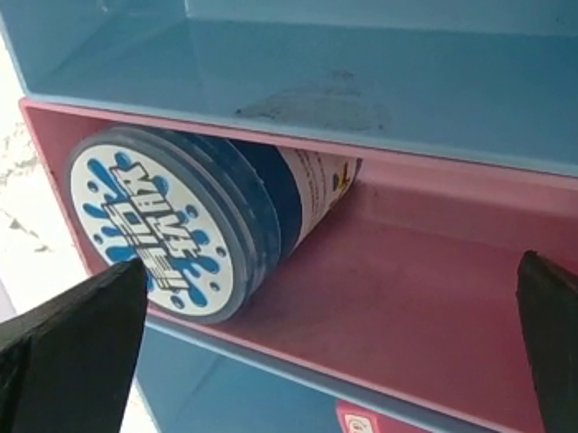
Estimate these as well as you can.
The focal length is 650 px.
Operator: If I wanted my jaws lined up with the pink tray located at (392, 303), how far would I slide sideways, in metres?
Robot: Something like 0.019 metres right.
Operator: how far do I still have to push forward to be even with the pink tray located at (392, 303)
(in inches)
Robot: Roughly 0.9 inches.
